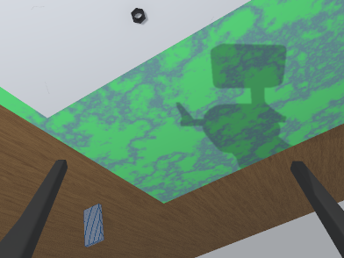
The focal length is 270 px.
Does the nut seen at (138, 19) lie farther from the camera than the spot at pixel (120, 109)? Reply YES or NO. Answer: NO
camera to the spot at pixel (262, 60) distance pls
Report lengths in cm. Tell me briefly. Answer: From the lens, the spot at pixel (262, 60) is about 36.5 cm away.
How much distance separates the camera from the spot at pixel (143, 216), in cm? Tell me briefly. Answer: The depth of the spot at pixel (143, 216) is 270.7 cm.
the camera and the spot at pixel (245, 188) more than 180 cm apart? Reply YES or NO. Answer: YES
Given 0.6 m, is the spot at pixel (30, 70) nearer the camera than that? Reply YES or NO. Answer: YES
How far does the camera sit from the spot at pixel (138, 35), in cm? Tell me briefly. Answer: The range from the camera to the spot at pixel (138, 35) is 28.4 cm.
